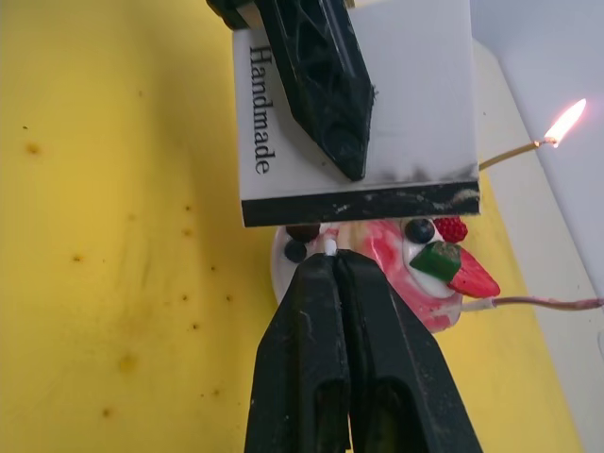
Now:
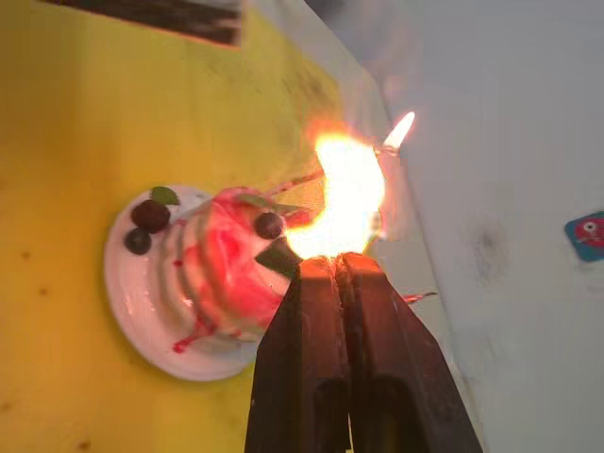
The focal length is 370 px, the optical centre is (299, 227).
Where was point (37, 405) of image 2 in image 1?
[236, 394]
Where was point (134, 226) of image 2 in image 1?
[290, 238]
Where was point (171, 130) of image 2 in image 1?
hidden
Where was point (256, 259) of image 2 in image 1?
[410, 264]
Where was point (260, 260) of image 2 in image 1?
[416, 266]
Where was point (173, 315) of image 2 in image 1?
hidden
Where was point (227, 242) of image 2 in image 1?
[381, 249]
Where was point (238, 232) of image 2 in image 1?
[390, 239]
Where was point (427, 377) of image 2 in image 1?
on the gripper
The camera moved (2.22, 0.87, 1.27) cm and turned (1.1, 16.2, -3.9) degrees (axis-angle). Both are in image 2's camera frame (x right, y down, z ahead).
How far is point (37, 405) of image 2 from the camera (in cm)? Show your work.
Same point in image 1: (236, 394)
Lens distortion: small
Without the rotation = (236, 394) rotated by (-1.1, -16.2, 3.9) degrees = (105, 411)
Disparity in x = 105 - 37 = 68 px
Pixels from centre = 105 - 299 = -194 px
Depth = (focal length × move right - pixels from centre × move ahead) / disparity = (370 × 2.22 - (-194) × 1.27) / 68 = (821.4 - (-246.38)) / 68 = 1067.78 / 68 = 15.7 cm
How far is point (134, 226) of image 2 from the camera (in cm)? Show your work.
Same point in image 1: (290, 238)
Lens distortion: small
Without the rotation = (290, 238) rotated by (-1.1, -16.2, 3.9) degrees = (181, 242)
Disparity in x = 181 - 134 = 47 px
Pixels from centre = 181 - 299 = -118 px
Depth = (focal length × move right - pixels from centre × move ahead) / disparity = (370 × 2.22 - (-118) × 1.27) / 47 = (821.4 - (-149.86)) / 47 = 971.26 / 47 = 20.7 cm
